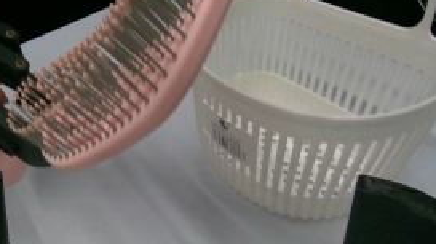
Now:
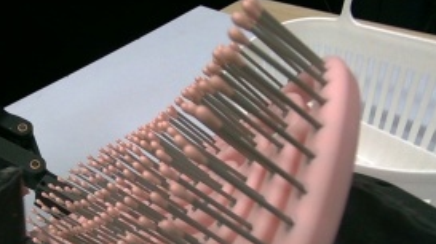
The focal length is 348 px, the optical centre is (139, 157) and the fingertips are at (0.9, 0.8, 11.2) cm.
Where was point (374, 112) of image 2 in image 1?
[302, 73]
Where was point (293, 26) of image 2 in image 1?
out of view
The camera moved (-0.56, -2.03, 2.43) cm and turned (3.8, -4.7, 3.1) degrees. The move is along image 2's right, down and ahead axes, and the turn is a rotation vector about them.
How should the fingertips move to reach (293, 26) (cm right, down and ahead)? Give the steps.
Match in image 1: out of view, so can't triangulate
Depth ≈ 24.4 cm
Right of the camera ≈ 10.9 cm
Down from the camera ≈ -9.3 cm
From the fingertips = (right, down, depth) - fingertips = (10.9, -9.3, 24.4) - (0.9, 0.8, 11.2) = (10.0, -10.1, 13.2) cm
Between the fingers? no
